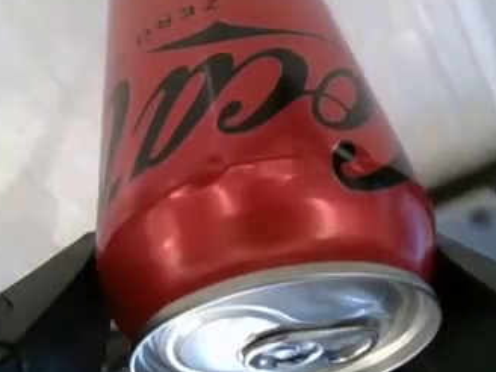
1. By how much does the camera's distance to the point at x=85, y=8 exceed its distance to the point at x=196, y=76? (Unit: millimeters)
100mm.
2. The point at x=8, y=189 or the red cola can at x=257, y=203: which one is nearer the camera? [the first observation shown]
The red cola can at x=257, y=203.
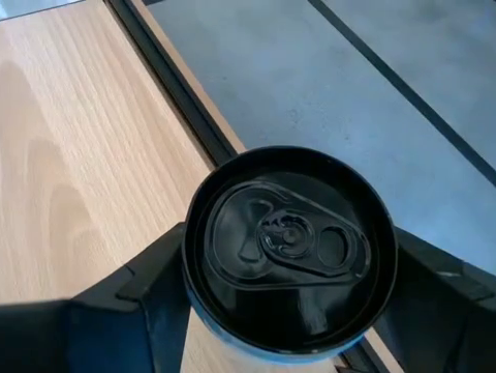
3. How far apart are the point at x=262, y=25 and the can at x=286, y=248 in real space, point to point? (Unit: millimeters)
1716mm.
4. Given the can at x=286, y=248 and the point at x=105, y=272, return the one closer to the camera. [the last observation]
The can at x=286, y=248.
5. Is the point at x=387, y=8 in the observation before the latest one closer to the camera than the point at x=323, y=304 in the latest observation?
No.
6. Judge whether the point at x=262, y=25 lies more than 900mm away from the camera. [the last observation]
Yes.
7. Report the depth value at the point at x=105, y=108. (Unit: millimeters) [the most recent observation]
279mm.
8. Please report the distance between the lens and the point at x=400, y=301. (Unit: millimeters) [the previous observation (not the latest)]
82mm.
